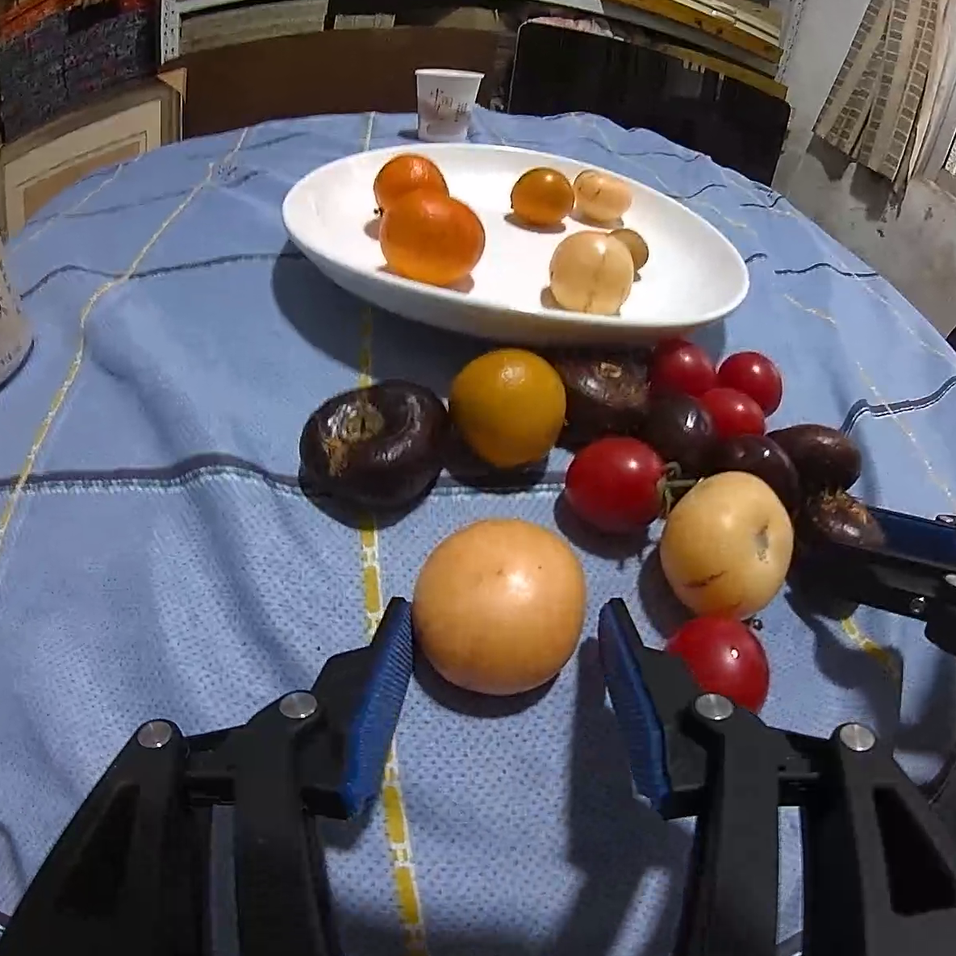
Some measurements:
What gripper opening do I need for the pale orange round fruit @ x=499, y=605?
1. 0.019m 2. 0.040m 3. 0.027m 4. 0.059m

2.

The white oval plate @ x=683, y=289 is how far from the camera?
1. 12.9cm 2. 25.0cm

2.

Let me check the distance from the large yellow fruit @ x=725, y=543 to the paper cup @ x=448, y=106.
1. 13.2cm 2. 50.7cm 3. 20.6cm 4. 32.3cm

2.

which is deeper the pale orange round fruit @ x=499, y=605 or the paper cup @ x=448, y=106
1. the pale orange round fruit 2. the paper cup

2.

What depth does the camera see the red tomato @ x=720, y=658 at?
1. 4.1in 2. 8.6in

1.

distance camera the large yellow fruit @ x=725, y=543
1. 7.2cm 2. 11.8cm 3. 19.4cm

2.

